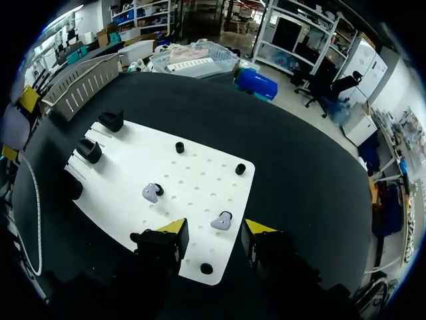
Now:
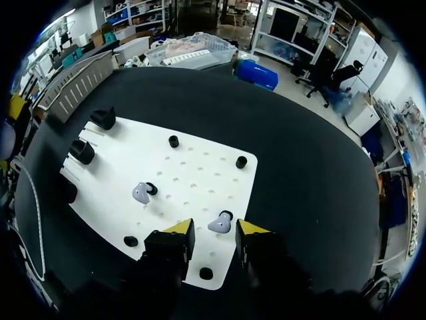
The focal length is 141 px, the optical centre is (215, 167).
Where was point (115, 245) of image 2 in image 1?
[120, 242]
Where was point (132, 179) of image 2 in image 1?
[139, 180]
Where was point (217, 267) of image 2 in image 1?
[217, 263]
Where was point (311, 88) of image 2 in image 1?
[310, 98]
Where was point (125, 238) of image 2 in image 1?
[131, 234]
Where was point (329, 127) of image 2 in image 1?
[323, 137]
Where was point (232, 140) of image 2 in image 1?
[232, 148]
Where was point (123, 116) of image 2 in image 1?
[130, 120]
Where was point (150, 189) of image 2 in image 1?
[158, 189]
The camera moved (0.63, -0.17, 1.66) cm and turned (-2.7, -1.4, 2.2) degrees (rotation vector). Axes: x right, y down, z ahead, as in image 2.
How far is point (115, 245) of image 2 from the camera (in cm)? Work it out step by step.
Same point in image 1: (120, 242)
Lens distortion: too large to triangulate
Estimated depth ≈ 10.7 cm
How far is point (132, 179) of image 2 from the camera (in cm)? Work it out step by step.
Same point in image 1: (139, 180)
Lens distortion: too large to triangulate
Estimated depth ≈ 13.9 cm
